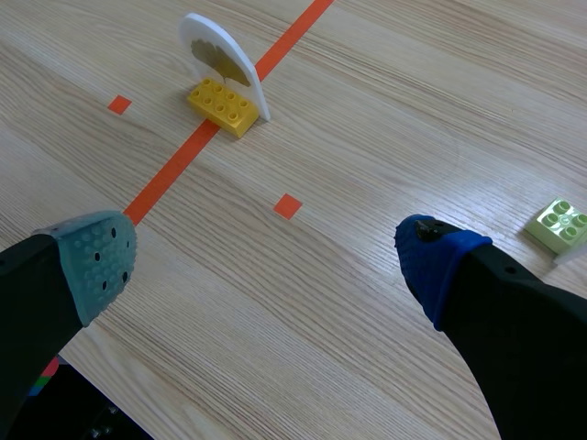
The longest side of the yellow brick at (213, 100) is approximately 66 millimetres.
